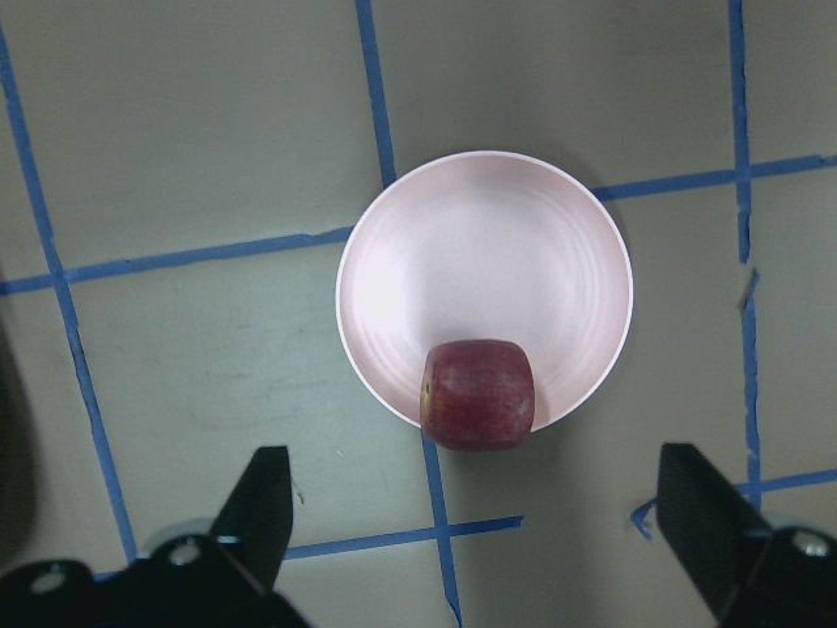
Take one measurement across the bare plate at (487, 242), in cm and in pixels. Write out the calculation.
Physical span ≈ 19.6 cm
Opposite edges: (336, 283), (632, 296)
Span in pixels = √((632 - 336)² + (296 - 283)²) = 296 px
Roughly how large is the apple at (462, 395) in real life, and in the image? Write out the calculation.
Physical span ≈ 7.0 cm
Opposite edges: (421, 395), (534, 395)
Span in pixels = 534 - 421 = 113 px
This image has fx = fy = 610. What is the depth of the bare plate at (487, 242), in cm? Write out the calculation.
Depth = focal length × physical span / span in pixels = 610 × 19.6 / 296 = 40.4 cm
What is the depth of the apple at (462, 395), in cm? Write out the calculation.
Depth = focal length × physical span / span in pixels = 610 × 7.0 / 113 = 37.8 cm
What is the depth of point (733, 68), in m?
0.402
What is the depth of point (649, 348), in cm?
44.0
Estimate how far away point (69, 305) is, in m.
0.426
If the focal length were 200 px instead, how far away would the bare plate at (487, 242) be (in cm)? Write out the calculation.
Depth = focal length × physical span / span in pixels = 200 × 19.6 / 296 = 13.2 cm
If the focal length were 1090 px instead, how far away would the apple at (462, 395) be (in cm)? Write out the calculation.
Depth = focal length × physical span / span in pixels = 1090 × 7.0 / 113 = 67.5 cm
